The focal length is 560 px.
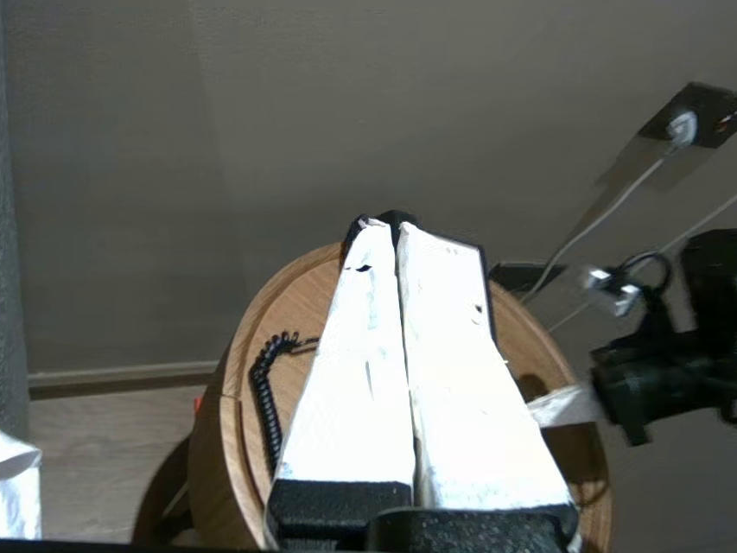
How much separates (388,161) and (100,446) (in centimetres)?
66.8

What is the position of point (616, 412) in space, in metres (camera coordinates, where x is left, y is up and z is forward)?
(-0.185, -0.101, 0.430)

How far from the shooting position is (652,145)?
0.793m

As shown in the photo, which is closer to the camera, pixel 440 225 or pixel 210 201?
pixel 210 201

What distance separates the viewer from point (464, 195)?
0.759 metres

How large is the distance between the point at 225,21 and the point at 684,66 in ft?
1.745

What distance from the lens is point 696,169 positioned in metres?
0.889

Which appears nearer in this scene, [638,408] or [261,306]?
[638,408]

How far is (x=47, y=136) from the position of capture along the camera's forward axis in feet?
1.531

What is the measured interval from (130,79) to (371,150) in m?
0.263

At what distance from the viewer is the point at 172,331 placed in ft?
2.736

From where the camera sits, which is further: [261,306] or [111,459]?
[111,459]

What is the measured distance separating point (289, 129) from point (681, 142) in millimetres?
529

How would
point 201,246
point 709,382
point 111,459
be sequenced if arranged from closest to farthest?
point 709,382 < point 201,246 < point 111,459

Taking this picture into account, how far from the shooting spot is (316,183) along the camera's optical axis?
639 mm

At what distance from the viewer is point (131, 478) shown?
0.901m

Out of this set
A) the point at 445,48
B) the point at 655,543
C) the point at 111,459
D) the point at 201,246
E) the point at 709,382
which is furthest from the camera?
the point at 655,543

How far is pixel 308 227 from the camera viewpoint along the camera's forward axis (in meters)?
0.709

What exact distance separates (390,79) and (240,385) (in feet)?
1.033

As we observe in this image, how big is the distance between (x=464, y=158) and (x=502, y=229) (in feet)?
0.717

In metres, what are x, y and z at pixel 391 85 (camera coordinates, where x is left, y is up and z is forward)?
(-0.023, 0.186, 0.543)

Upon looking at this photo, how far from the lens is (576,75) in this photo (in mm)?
616

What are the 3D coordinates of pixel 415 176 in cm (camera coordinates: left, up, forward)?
(-5.7, 12.2, 68.5)
